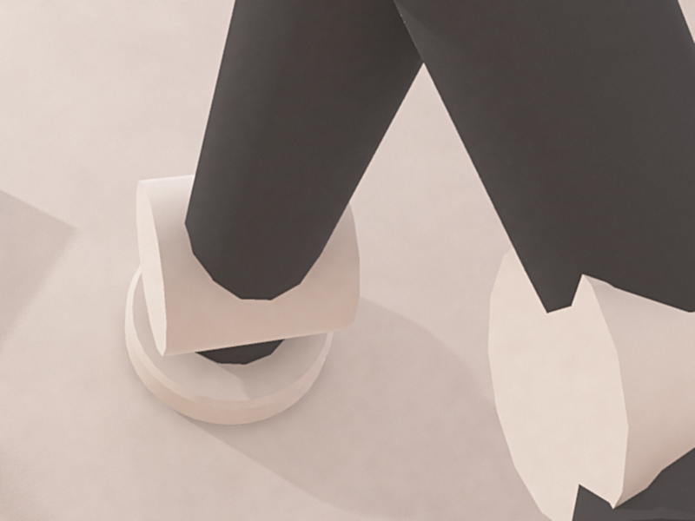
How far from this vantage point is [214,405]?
0.74m

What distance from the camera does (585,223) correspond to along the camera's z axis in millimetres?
364

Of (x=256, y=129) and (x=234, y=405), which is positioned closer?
(x=256, y=129)

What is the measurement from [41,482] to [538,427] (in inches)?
16.11

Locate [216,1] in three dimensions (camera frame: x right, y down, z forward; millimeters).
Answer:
(-106, -211, 947)

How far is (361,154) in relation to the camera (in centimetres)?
51.5

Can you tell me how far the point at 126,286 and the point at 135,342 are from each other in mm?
67

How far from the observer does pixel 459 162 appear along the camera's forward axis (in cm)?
91.2

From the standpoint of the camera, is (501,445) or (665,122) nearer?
(665,122)

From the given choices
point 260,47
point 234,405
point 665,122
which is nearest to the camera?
point 665,122

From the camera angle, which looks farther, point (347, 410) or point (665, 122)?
point (347, 410)

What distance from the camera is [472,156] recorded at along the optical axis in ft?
1.25

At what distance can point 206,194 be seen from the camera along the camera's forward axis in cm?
58.4

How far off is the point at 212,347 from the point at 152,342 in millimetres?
69

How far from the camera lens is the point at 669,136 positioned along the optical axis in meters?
0.35

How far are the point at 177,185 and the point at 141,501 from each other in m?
0.21

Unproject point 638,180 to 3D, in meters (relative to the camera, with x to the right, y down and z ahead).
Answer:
(0.089, -0.025, 0.356)

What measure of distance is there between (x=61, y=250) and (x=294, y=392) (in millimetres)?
196

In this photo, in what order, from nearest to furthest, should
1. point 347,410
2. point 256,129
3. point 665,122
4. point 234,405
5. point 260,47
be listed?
1. point 665,122
2. point 260,47
3. point 256,129
4. point 234,405
5. point 347,410

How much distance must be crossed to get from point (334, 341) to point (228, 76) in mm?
354

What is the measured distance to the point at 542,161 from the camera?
0.36m

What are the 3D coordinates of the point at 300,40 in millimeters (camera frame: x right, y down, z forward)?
(-17, -80, 423)

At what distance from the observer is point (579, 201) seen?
0.36m
